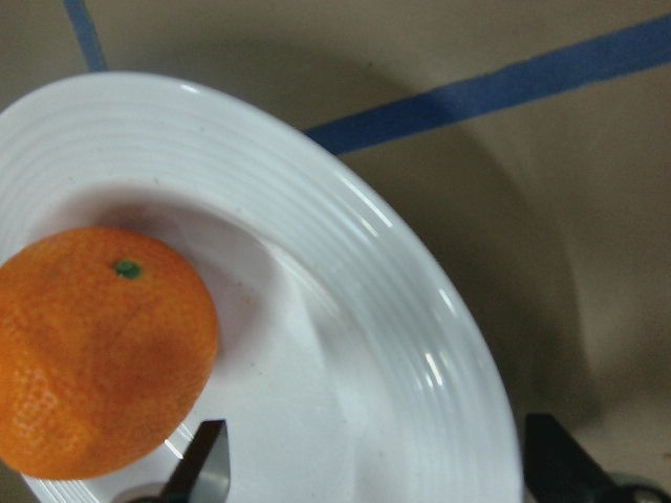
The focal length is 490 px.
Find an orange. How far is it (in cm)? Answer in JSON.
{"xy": [99, 350], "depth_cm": 12.3}
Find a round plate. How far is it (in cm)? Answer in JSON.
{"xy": [346, 230], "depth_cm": 11.7}
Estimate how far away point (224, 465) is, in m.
0.14
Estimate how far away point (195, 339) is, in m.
0.14
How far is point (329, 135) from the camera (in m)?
0.14
